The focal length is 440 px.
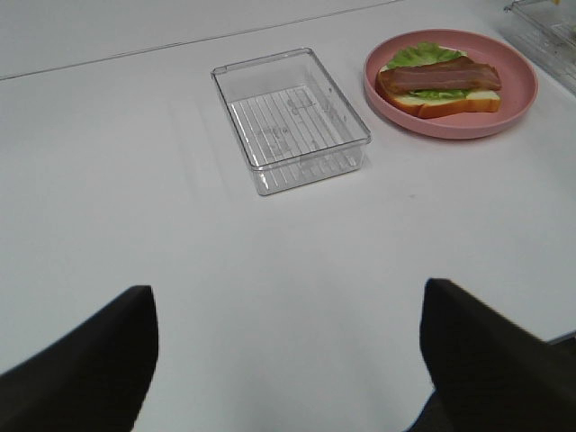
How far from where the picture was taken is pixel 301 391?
342 mm

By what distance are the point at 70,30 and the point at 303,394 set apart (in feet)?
2.209

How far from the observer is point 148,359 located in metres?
0.112

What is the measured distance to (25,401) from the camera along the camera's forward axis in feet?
0.222

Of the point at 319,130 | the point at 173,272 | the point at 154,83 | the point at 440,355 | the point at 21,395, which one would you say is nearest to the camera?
the point at 21,395

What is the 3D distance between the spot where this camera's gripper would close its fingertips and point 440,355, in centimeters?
4.0

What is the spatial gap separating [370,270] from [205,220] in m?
0.173

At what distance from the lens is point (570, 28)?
0.588 metres

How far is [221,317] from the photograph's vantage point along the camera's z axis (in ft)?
1.263

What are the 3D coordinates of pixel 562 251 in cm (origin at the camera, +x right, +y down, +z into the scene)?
(25.7, 5.1, 41.7)

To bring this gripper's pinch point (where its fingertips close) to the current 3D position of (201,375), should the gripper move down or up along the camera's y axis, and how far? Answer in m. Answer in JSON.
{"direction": "down", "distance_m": 0.110}

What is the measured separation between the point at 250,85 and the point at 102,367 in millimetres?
528

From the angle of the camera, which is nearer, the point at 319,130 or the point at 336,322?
the point at 336,322

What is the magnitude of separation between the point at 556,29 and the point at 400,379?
518 mm

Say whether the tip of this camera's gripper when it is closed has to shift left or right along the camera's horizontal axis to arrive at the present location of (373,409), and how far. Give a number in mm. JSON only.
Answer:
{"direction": "right", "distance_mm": 65}

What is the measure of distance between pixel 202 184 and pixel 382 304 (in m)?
0.231

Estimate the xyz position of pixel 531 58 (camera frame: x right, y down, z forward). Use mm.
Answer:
(343, -194, 627)

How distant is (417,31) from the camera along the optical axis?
2.048ft

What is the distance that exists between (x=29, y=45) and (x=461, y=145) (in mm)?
652

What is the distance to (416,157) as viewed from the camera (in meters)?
0.507

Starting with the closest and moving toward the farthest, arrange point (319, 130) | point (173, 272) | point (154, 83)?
1. point (173, 272)
2. point (319, 130)
3. point (154, 83)

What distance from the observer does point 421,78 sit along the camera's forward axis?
0.551 metres

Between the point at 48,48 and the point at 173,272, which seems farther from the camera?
the point at 48,48

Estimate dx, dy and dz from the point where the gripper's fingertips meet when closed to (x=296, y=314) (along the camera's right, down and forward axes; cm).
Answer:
(0.9, 7.0, 26.3)

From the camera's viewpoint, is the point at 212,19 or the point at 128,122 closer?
the point at 128,122

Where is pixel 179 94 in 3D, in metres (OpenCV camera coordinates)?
(-0.144, -0.138, 0.601)

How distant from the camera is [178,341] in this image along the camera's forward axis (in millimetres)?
372
